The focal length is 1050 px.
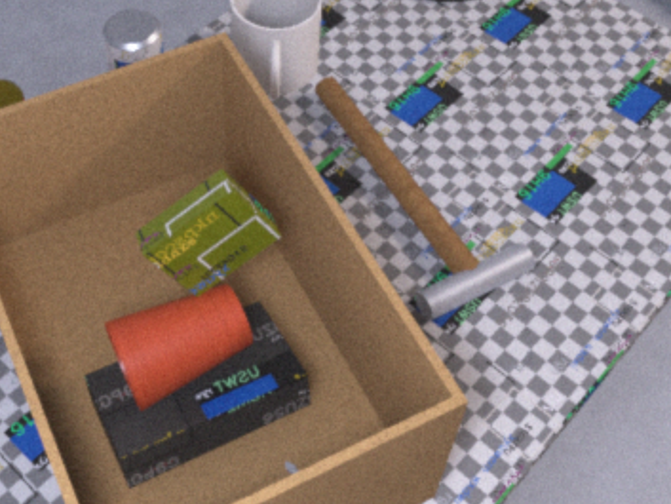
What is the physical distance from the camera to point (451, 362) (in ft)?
3.020

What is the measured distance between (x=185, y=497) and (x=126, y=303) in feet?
0.598

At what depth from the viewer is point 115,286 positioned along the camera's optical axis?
3.072 ft

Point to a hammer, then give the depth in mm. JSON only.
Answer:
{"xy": [426, 217], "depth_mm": 971}

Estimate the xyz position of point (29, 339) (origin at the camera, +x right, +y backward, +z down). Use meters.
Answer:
(-0.263, -0.903, 0.075)

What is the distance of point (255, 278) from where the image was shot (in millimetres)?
950

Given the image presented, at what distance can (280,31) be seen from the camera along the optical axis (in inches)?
39.30

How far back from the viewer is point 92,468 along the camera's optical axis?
0.845 metres

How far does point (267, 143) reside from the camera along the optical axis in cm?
87.5

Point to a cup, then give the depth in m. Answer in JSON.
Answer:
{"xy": [177, 341], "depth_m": 0.785}

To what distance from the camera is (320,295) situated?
0.904m

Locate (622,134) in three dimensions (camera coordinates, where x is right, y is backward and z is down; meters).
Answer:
(0.288, -1.071, -0.119)

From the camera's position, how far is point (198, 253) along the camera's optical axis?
2.545 ft

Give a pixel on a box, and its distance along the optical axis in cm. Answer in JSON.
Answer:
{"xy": [202, 404], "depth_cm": 82.2}
